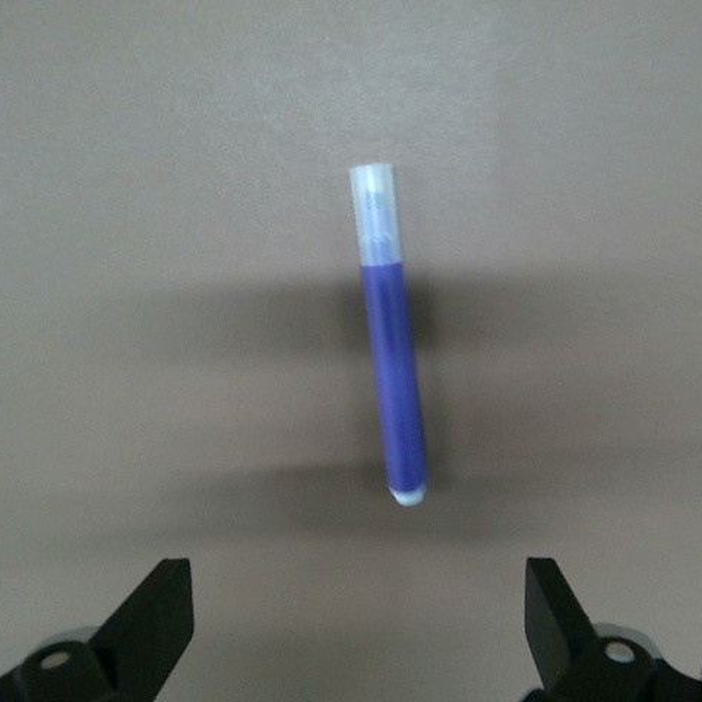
How far left or right, up or down, and forward or back must the fingertips move to reach the pen? (in cm) Use signs: + is right and down and forward. -> [+1.0, -5.7, +5.7]
